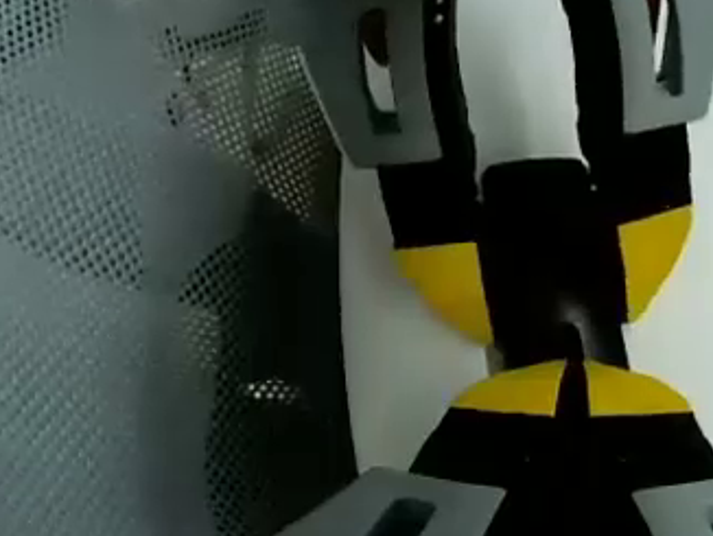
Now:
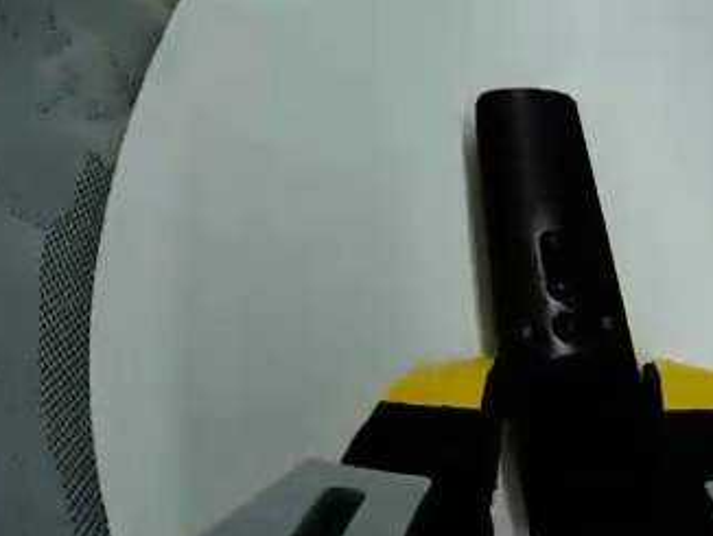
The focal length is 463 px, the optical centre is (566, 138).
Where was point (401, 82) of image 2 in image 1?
out of view
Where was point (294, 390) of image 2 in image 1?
out of view
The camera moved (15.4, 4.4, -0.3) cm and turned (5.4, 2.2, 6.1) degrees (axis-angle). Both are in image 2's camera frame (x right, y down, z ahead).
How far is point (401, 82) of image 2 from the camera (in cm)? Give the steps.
Match in image 1: out of view, so can't triangulate
Estimated depth ≈ 18.6 cm
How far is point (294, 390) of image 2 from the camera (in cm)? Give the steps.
Match in image 1: out of view, so can't triangulate
Estimated depth ≈ 11.4 cm
